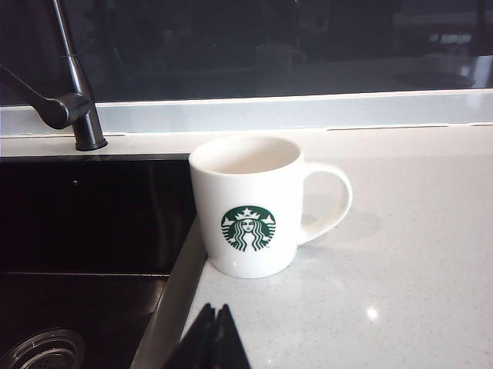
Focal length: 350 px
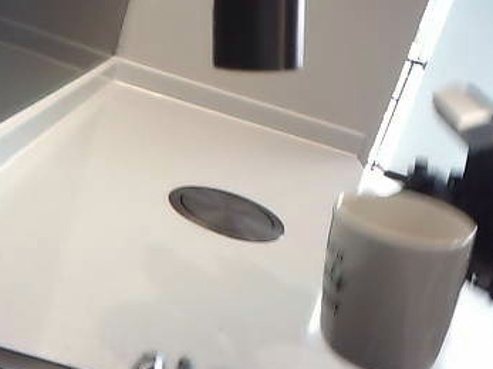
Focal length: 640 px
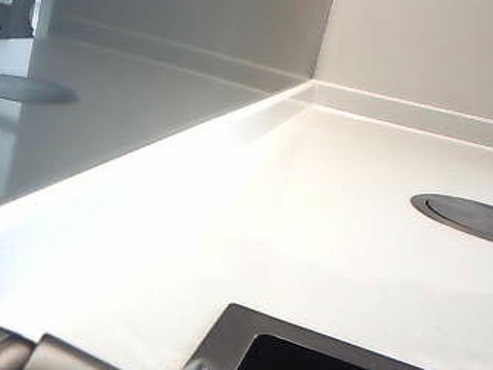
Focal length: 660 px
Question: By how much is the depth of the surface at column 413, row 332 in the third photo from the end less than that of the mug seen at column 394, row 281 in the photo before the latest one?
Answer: 16.3 centimetres

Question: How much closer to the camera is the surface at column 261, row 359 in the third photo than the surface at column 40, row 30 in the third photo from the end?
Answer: 18.3 centimetres

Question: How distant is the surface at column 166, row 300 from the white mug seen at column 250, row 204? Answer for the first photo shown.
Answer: approx. 9.7 centimetres

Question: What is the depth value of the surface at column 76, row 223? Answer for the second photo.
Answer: approx. 72.9 centimetres

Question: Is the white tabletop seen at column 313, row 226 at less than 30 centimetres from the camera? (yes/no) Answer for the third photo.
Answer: no

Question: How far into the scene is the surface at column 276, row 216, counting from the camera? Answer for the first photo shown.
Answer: approx. 23.5 centimetres

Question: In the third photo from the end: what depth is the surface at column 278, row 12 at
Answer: approx. 53.3 centimetres

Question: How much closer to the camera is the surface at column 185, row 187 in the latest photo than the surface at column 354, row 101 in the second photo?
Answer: 78.3 centimetres

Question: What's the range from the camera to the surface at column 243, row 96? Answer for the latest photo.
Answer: approx. 83.1 centimetres

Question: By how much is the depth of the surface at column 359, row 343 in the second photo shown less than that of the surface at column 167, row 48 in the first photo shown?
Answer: 16.4 centimetres

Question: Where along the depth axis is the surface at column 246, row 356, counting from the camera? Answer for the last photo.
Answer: approx. 37.3 centimetres

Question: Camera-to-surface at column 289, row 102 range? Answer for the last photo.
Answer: approx. 109.6 centimetres

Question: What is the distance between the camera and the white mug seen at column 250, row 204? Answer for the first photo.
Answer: approx. 22.2 centimetres

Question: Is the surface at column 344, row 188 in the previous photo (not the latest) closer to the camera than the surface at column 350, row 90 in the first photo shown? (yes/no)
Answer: no

